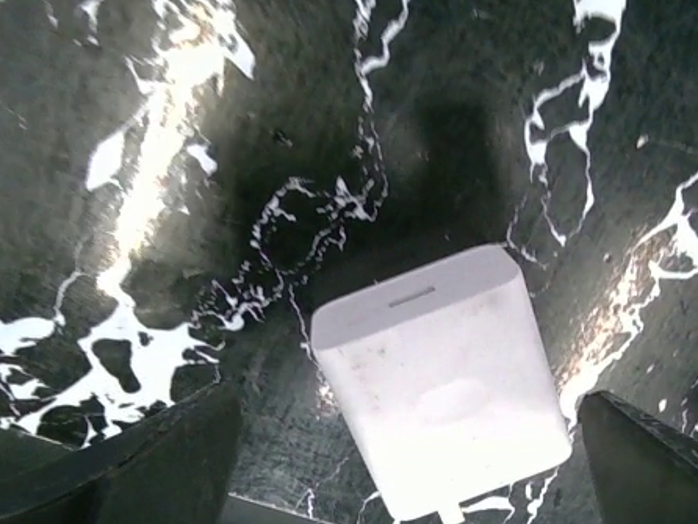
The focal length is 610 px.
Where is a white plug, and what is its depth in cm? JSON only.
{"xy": [442, 377], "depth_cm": 14.8}
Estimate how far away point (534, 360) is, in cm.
15.1
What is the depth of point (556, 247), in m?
0.17
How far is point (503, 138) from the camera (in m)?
0.16
